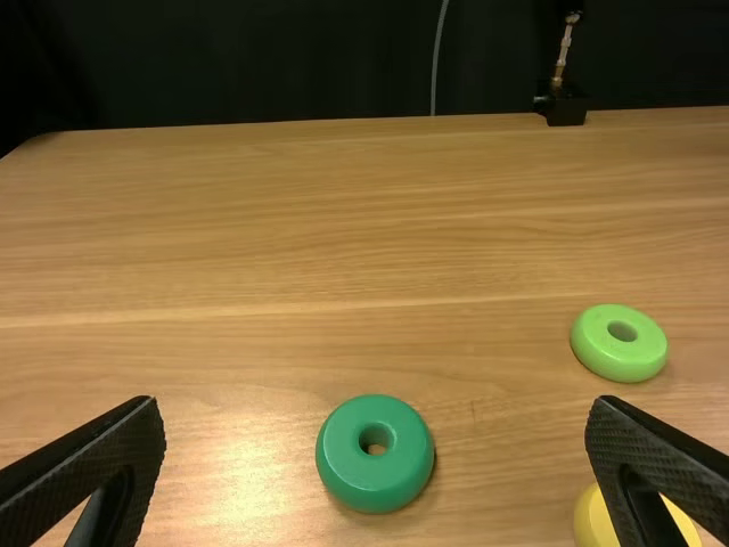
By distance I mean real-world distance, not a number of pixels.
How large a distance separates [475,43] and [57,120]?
56.6 centimetres

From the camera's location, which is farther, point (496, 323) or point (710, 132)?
point (710, 132)

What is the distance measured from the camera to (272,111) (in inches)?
24.27

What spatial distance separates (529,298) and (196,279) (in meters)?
0.247

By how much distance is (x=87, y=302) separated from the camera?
32.4 cm

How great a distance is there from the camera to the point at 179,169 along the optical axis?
0.486 meters

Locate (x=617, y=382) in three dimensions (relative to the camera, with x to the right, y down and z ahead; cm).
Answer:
(14.7, 6.5, 25.9)

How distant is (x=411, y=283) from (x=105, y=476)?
0.277 m

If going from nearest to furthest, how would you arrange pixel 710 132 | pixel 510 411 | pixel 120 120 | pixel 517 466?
pixel 517 466 < pixel 510 411 < pixel 710 132 < pixel 120 120

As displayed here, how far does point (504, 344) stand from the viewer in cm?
28.4

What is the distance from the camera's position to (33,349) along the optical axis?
0.290 meters

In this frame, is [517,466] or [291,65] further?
[291,65]

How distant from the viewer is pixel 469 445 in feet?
0.762

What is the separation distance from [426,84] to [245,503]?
55.1 cm

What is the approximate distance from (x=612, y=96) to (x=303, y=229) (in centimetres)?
50.3

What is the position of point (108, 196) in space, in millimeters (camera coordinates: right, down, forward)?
(-259, -75, 442)

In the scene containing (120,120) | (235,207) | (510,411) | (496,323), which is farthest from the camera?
(120,120)

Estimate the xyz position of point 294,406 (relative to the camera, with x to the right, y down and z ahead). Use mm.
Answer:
(-42, 77, 254)

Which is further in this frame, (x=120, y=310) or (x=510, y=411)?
(x=120, y=310)

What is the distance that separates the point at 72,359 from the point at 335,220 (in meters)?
0.222

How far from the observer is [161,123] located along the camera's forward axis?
621 millimetres

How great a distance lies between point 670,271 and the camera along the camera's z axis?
335mm

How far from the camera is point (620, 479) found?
7.1 centimetres
